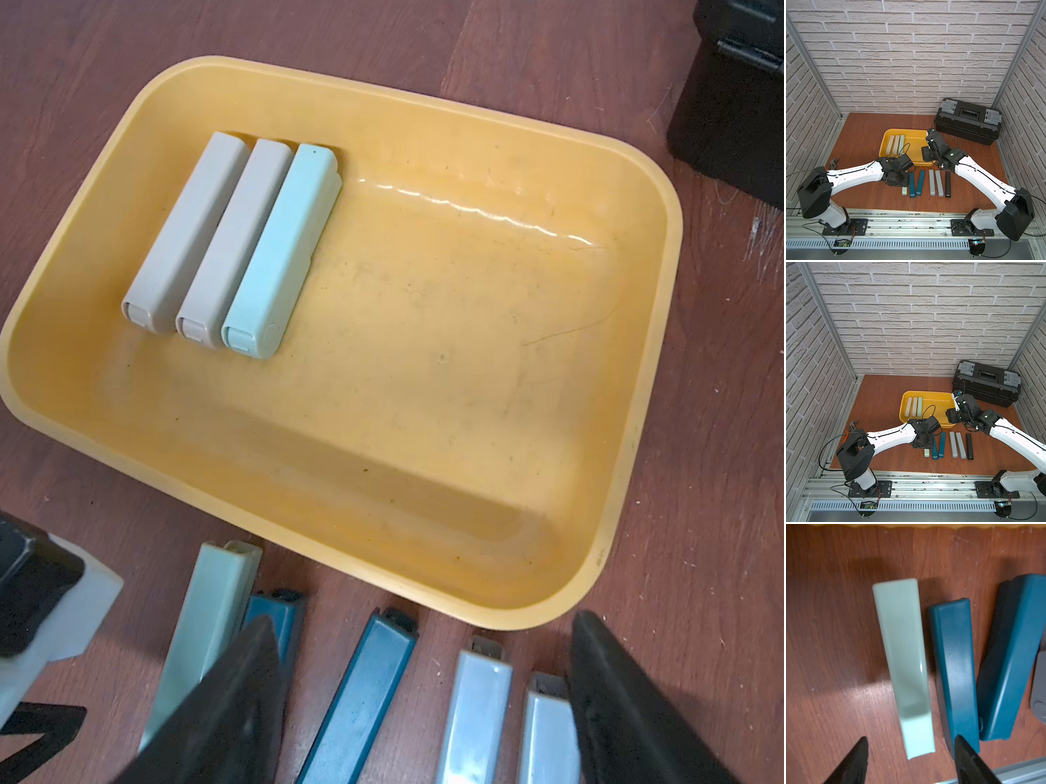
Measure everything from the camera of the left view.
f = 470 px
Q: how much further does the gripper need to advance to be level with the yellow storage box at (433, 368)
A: 218 millimetres
